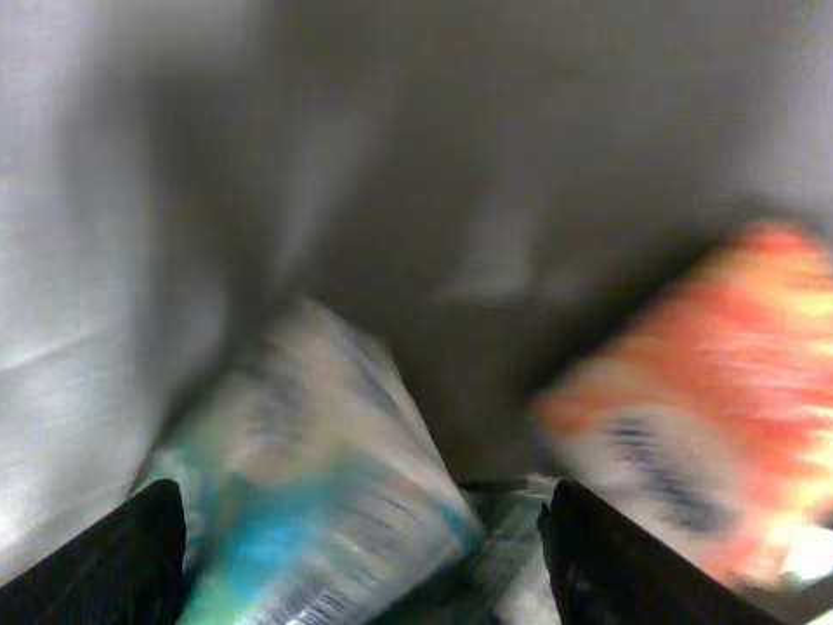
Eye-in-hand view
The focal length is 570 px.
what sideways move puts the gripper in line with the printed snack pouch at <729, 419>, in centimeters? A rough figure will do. 8 cm right
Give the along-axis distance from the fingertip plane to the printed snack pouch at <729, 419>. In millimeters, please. 28 mm
